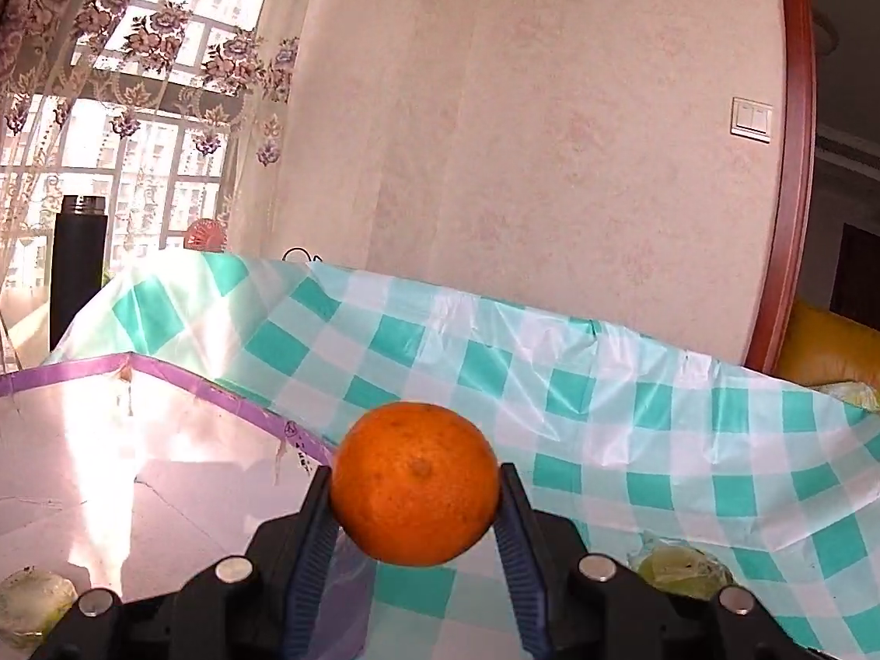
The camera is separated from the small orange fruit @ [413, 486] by 10 centimeters.
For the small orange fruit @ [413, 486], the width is 4 centimeters.
